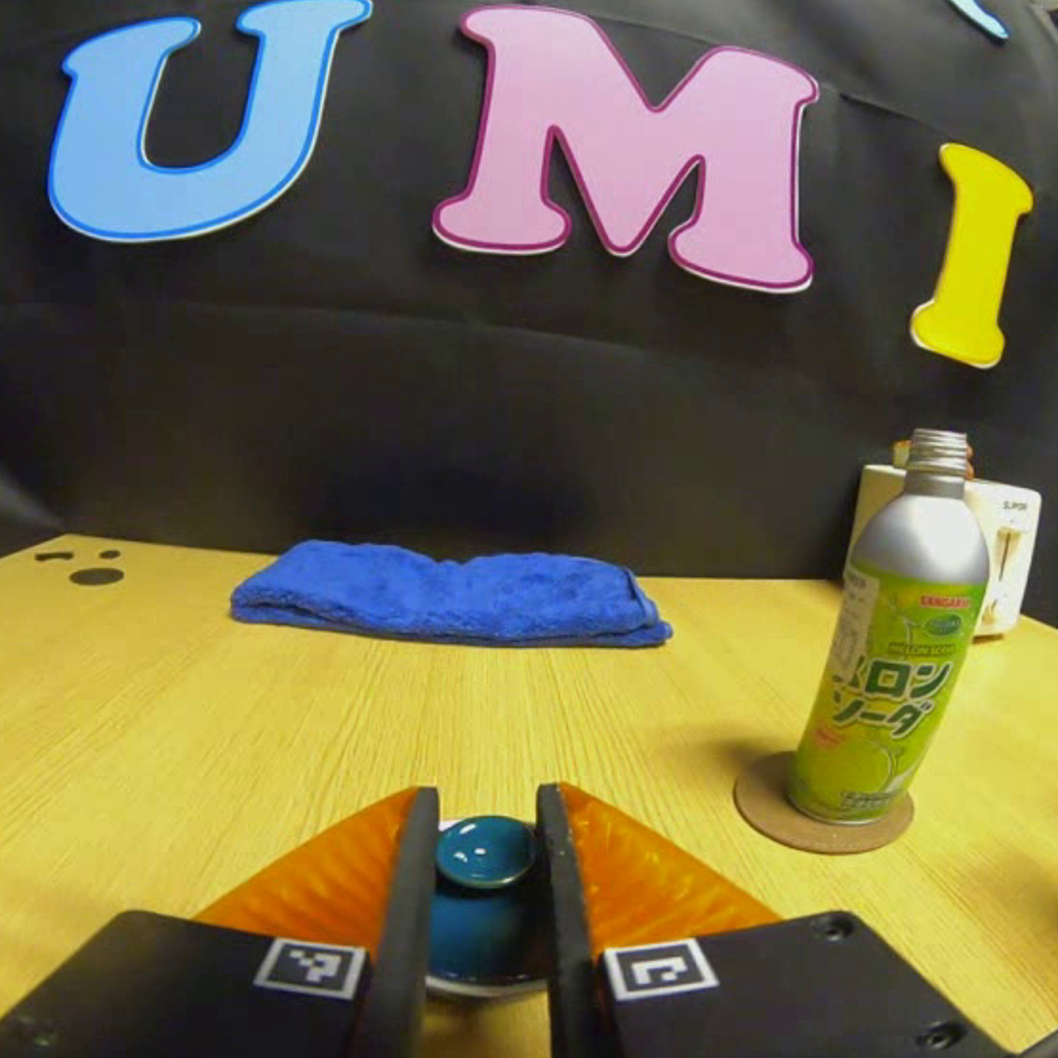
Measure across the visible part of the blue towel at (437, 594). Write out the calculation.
True size ≈ 33.7 cm
Edge pixels: (241, 584), (654, 607)
Size in pixels = √((654 - 241)² + (607 - 584)²) = 414 px
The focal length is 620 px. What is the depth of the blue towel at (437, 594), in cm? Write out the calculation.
Depth = focal length · true size / size in pixels = 620 · 33.7 / 414 = 50.5 cm
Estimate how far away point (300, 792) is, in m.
0.24
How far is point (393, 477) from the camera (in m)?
0.60
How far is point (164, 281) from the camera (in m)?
0.49
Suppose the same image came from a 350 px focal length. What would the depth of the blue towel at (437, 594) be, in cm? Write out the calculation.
Depth = focal length · true size / size in pixels = 350 · 33.7 / 414 = 28.5 cm
